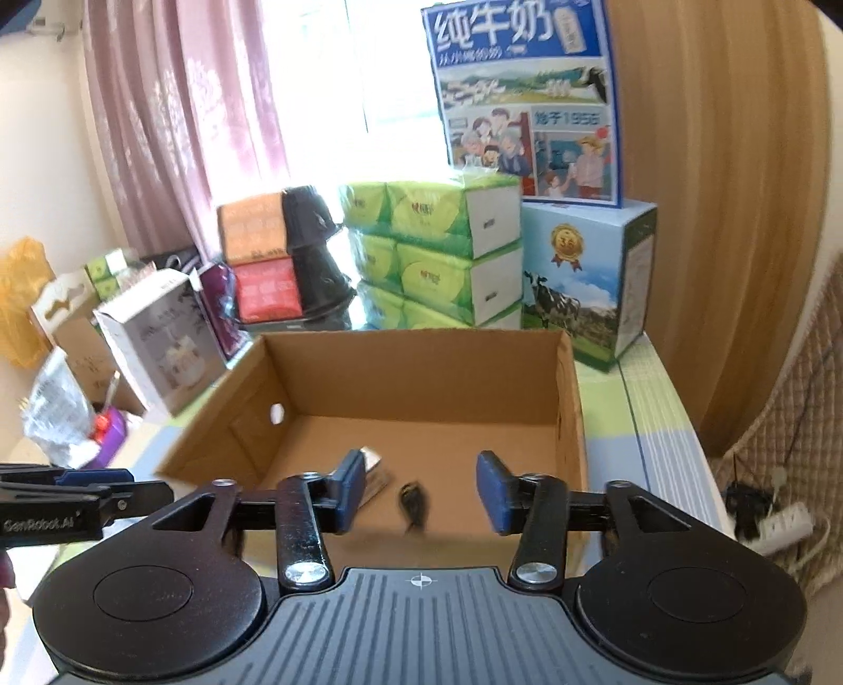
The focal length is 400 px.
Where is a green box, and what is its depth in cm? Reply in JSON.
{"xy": [472, 291], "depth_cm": 42.3}
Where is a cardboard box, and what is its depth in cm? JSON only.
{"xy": [586, 257], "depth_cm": 41.8}
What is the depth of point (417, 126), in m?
1.369
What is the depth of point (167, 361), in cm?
50.2
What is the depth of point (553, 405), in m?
0.403
